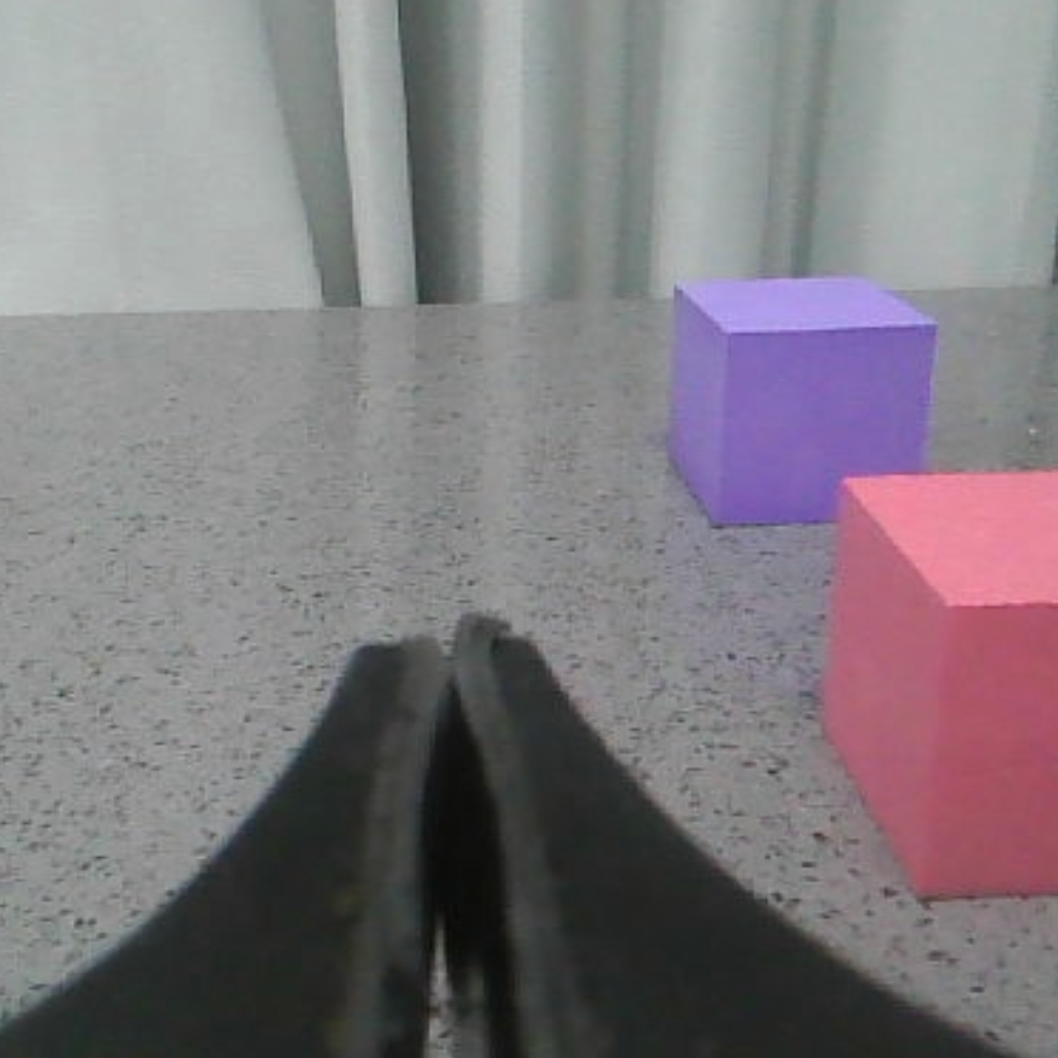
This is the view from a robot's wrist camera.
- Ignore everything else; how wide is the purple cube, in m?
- Approximately 0.077 m
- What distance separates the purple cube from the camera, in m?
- Approximately 0.395 m
